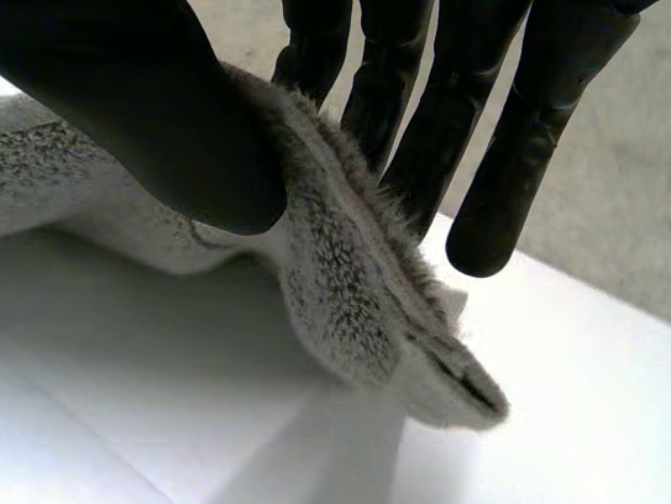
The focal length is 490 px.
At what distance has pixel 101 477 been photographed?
7.74 inches

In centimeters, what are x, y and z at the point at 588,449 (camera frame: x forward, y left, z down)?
(31.1, -16.2, 12.6)

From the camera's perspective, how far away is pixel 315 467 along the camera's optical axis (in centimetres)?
23.4

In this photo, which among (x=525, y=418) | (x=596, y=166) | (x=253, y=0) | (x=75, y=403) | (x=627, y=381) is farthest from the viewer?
(x=253, y=0)

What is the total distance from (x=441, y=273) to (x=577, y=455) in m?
0.24

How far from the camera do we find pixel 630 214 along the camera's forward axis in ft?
1.85

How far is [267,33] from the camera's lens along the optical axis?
0.73 m

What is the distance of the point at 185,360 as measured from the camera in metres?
0.27

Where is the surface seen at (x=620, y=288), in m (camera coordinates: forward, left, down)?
(0.590, -0.345, 0.044)

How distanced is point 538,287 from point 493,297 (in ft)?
0.29

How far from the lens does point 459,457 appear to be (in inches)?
10.61

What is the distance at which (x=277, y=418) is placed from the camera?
25.2 centimetres

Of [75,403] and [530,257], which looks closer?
[75,403]

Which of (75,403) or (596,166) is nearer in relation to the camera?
(75,403)

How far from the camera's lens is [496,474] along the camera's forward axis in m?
0.27

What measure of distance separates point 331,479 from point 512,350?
223 millimetres

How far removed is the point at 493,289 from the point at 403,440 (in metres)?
0.27

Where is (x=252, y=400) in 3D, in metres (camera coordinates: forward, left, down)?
(0.257, 0.044, 0.079)

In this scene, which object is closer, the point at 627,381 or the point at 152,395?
the point at 152,395

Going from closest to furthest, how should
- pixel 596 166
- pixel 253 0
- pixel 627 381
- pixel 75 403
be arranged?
1. pixel 75 403
2. pixel 627 381
3. pixel 596 166
4. pixel 253 0

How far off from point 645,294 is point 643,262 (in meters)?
0.04

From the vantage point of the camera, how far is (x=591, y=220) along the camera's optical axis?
1.926ft

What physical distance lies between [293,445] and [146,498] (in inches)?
2.88
